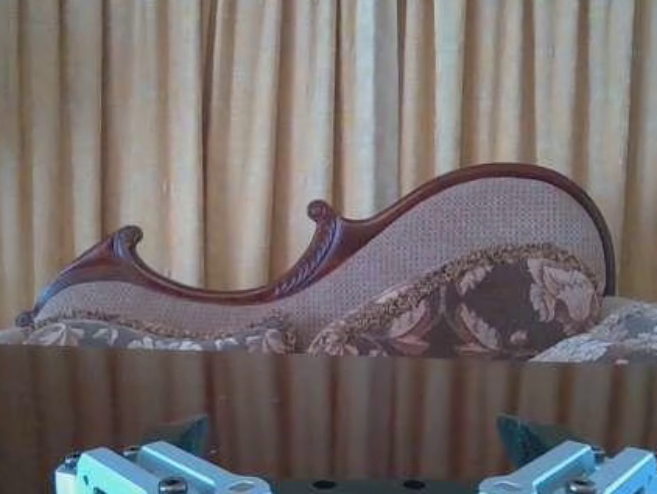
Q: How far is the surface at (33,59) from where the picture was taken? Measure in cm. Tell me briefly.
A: Somewhere near 230 cm.
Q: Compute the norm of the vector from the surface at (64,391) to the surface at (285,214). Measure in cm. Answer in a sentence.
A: I get 187 cm.
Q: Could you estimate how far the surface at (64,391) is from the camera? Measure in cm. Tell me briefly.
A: 42 cm, roughly.
